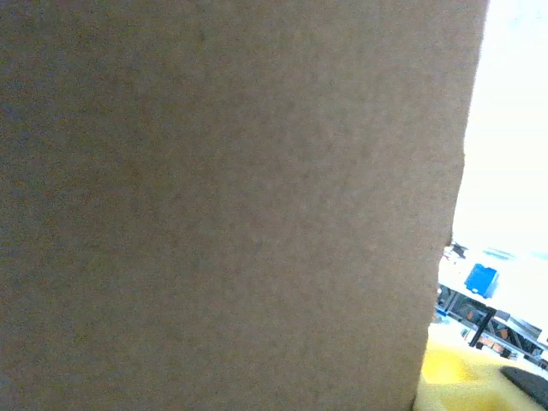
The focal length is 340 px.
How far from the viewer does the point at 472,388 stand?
2.26 inches

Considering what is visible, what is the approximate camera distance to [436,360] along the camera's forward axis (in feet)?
0.227

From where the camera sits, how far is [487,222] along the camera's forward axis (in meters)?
0.316

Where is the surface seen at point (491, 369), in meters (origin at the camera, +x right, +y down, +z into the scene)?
(0.041, 0.030, 0.062)

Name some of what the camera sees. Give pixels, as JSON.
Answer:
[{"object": "cardboard", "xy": [223, 205]}]

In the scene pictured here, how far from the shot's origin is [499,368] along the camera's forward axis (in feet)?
0.206

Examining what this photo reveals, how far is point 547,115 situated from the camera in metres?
0.148

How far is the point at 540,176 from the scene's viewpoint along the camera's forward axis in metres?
0.196

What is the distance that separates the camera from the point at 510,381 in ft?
0.192

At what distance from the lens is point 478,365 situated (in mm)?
63

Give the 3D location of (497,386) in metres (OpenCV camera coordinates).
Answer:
(0.039, 0.031, 0.057)
